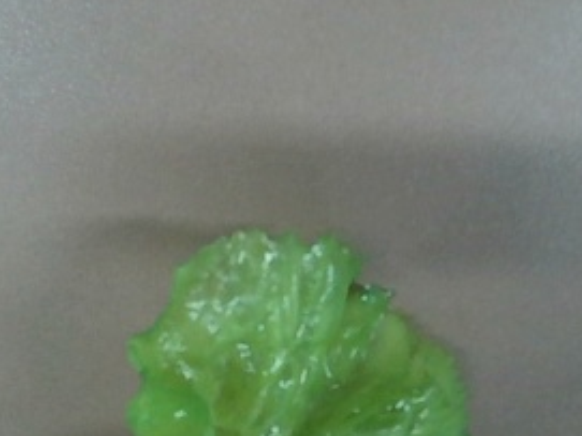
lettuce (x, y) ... (301, 409)
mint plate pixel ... not visible
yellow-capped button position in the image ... not in view
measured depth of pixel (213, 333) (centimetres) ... 17
